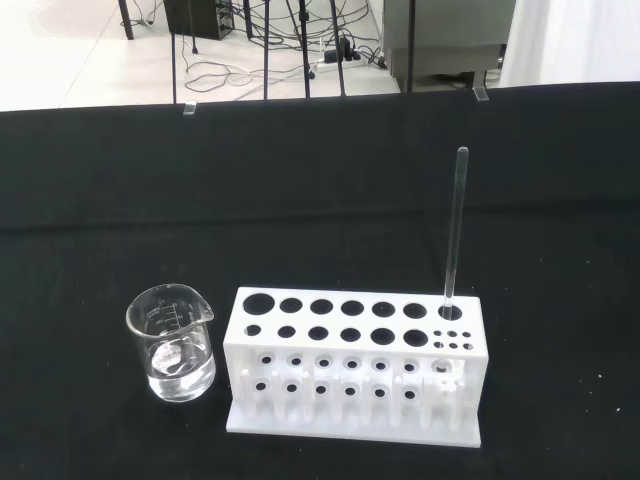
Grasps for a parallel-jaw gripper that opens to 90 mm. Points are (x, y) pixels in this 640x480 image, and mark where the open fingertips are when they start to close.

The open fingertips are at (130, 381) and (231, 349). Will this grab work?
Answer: No

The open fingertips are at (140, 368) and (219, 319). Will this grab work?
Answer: Yes

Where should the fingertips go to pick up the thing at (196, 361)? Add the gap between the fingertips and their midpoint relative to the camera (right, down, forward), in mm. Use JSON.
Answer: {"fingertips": [[123, 345], [219, 315]], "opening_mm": 90, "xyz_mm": [-140, 83, 573]}

